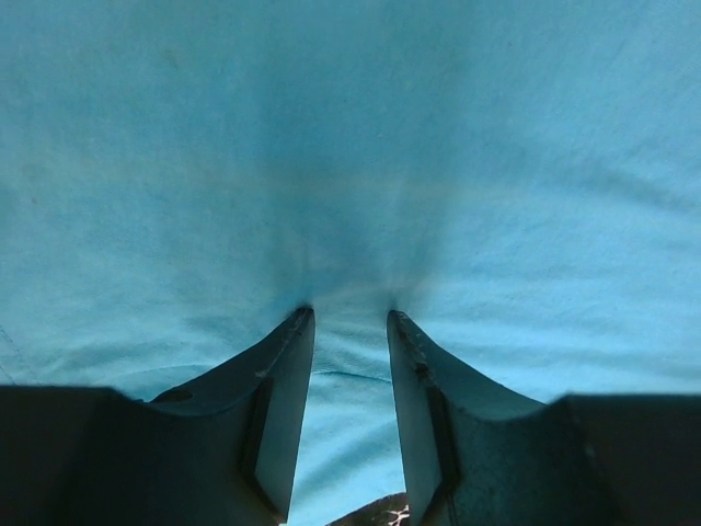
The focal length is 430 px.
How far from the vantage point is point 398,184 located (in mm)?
121

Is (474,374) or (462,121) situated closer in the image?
(474,374)

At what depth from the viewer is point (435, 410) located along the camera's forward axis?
0.073 m

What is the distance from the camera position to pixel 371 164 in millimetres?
117

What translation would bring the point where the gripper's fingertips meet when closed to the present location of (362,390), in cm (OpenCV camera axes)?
(0.6, 3.1, 2.5)

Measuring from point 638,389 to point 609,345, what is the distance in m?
0.037

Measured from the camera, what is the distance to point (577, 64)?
0.104 m

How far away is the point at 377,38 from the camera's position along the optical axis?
9.8cm

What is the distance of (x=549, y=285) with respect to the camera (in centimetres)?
14.7

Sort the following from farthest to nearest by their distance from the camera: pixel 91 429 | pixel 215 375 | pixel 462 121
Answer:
1. pixel 462 121
2. pixel 215 375
3. pixel 91 429

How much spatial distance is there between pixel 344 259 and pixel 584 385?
12.3 centimetres

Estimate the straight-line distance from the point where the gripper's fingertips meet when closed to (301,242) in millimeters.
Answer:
35

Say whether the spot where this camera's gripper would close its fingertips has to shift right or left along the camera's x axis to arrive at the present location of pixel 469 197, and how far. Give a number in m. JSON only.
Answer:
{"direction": "right", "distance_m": 0.036}

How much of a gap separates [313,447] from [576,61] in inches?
6.96

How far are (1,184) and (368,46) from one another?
10.6cm

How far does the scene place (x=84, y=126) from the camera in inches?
4.28

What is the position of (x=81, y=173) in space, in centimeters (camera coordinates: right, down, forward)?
(-7.4, -2.6, 11.6)

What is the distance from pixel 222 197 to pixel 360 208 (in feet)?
0.131

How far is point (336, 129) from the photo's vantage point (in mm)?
110

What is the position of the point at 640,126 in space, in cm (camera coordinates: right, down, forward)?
(7.9, -3.8, 11.5)

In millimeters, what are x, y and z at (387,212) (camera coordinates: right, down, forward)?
(10, -16, 126)

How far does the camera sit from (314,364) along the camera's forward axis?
0.164m

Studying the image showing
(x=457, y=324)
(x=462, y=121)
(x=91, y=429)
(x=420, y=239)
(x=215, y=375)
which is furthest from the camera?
(x=457, y=324)

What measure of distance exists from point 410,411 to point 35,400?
81 mm

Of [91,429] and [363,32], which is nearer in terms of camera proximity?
[91,429]

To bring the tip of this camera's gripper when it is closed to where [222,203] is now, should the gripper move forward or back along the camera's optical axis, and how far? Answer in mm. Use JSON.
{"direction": "back", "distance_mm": 25}

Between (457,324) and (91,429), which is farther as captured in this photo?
(457,324)
